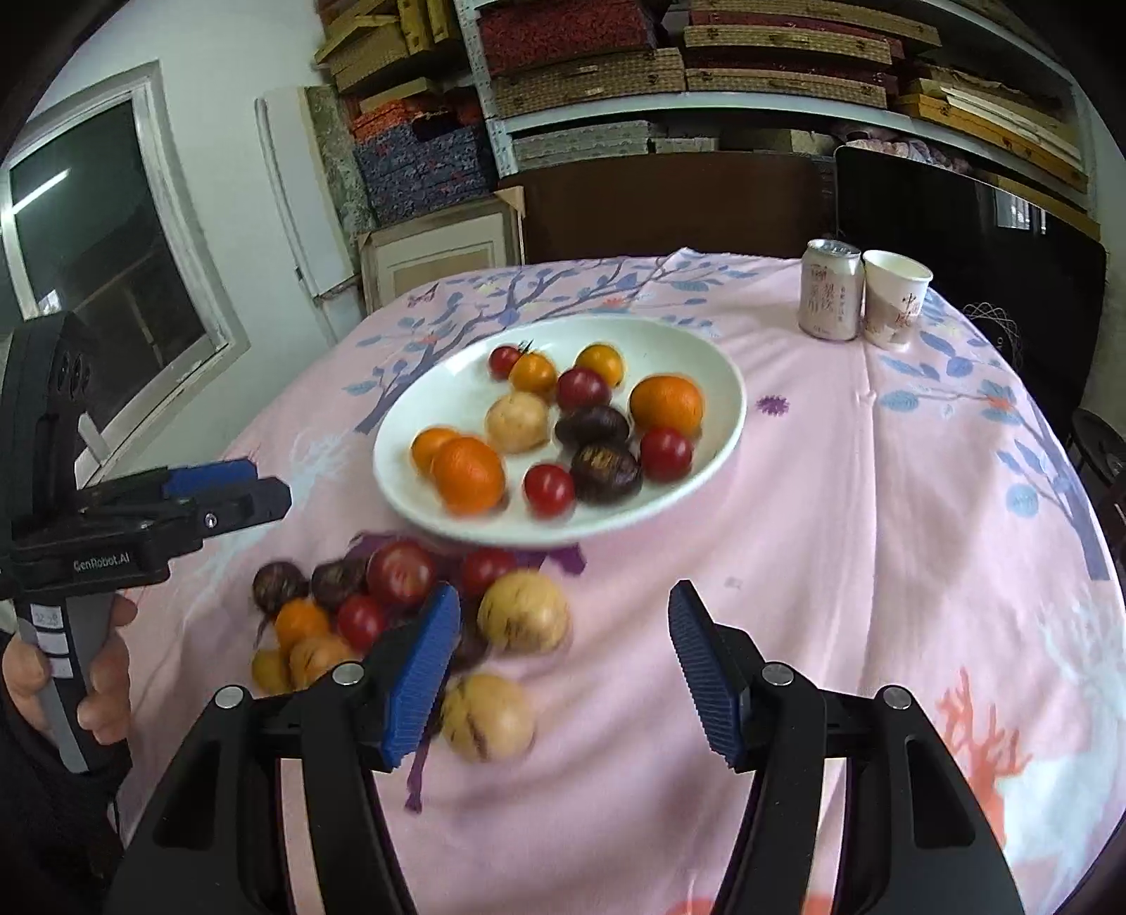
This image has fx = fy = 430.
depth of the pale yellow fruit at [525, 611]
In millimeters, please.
The depth of the pale yellow fruit at [525, 611] is 176 mm.
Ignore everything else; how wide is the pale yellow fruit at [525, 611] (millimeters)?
Side to side, the width of the pale yellow fruit at [525, 611] is about 42 mm.
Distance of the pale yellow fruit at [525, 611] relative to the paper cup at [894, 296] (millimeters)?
distance from the paper cup at [894, 296] to the pale yellow fruit at [525, 611] is roughly 393 mm
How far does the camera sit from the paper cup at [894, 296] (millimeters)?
From the lens, the paper cup at [894, 296] is about 278 mm away.
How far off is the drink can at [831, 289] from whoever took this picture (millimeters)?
In camera coordinates, the drink can at [831, 289] has a depth of 312 mm.
